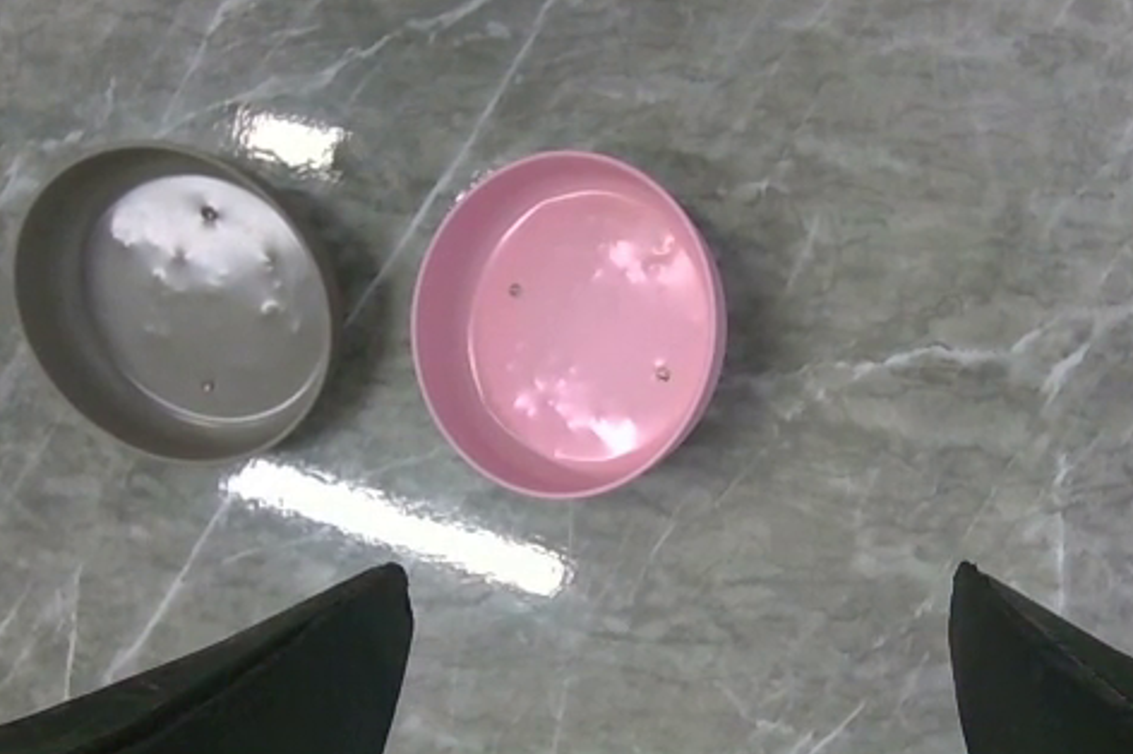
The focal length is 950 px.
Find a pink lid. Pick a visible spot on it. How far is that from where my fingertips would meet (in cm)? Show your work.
Where the fingertips would meet: at (673, 590), depth ~ 14.9 cm
Pink lid: at (572, 322), depth ~ 32.9 cm
Forward = object depth - fingertip depth = 32.9 - 14.9 = 18.0 cm
Right of the fingertips ~ -4.2 cm
Down from the fingertips ~ -7.1 cm
Distance = sqrt(forward**2 + right**2 + down**2) = sqrt(18.0**2 + (-4.2)**2 + (-7.1)**2) = 19.8 cm
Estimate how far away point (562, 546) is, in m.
0.347
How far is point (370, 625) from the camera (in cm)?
13.3
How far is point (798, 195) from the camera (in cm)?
32.2
